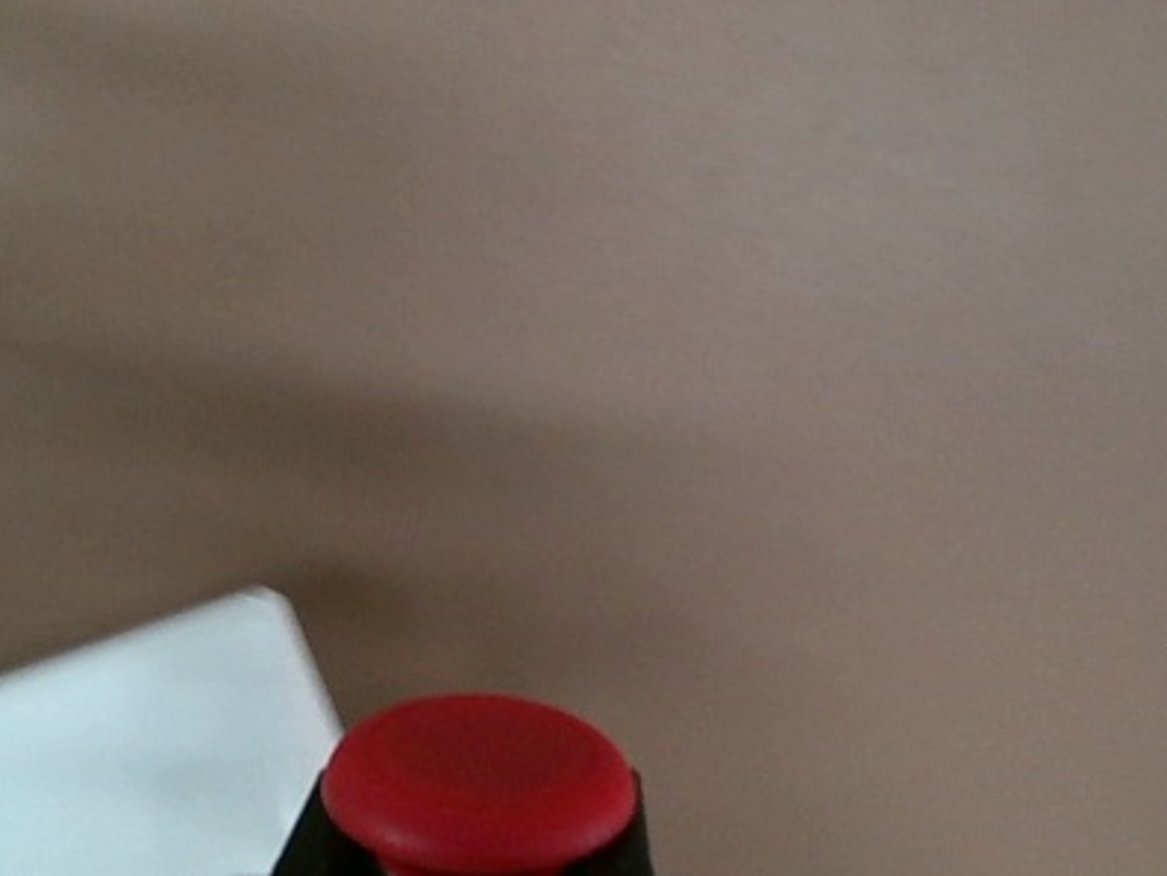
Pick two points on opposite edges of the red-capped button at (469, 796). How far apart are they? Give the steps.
Physical size ≈ 3.7 cm
Edge pixels: (324, 796), (633, 796)
Apparent size = 633 − 324 = 309 px
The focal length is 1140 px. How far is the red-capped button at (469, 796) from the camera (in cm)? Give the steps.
Distance from the camera = focal length × physical size ÷ apparent size = 1140 × 3.7 ÷ 309 = 13.7 cm
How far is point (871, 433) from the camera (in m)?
0.387
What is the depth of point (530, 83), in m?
0.358
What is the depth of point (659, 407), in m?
0.380
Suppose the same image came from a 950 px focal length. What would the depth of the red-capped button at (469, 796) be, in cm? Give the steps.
Distance from the camera = focal length × physical size ÷ apparent size = 950 × 3.7 ÷ 309 = 11.4 cm
